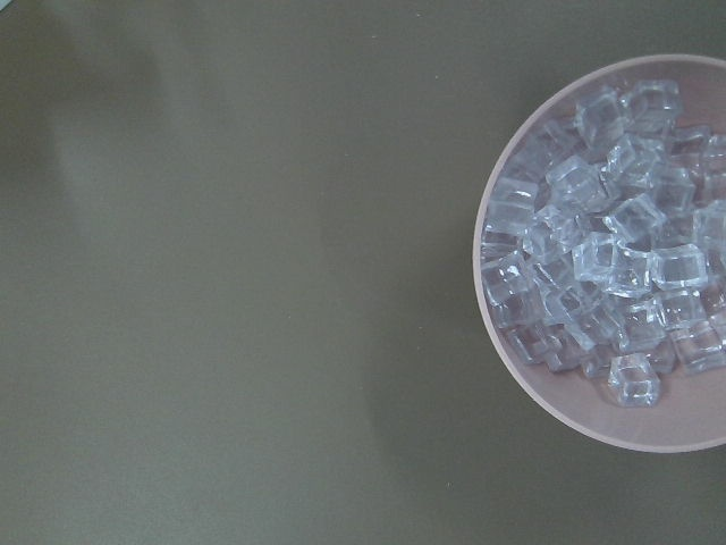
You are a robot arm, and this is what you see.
Measured from the camera, the farther of pixel (x=484, y=294) and pixel (x=107, y=363) is pixel (x=107, y=363).
From pixel (x=107, y=363) to pixel (x=205, y=252) it is 102 millimeters.
The scene depth at pixel (x=703, y=353) is 316 millimeters.
From pixel (x=484, y=294) to pixel (x=572, y=503) it is 193 millimeters.
Along the camera's viewing axis, pixel (x=294, y=47) is 352 millimeters out.
